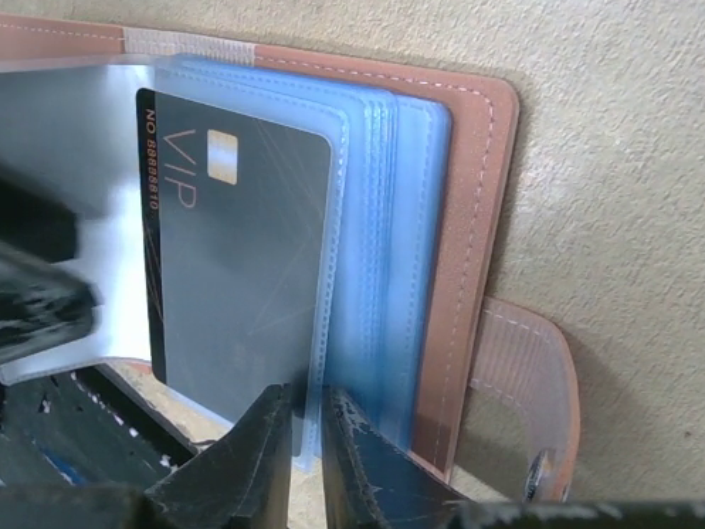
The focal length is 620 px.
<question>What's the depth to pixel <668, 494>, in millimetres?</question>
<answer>It's about 115 mm away.</answer>
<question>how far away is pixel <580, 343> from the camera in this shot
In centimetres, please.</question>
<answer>That's 11.6 cm.</answer>
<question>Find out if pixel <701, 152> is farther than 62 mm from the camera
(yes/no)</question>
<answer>Yes</answer>
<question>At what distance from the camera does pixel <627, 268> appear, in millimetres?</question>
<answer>Pixel <627, 268> sits about 107 mm away.</answer>
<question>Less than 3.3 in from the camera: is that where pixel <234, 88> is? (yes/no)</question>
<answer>No</answer>
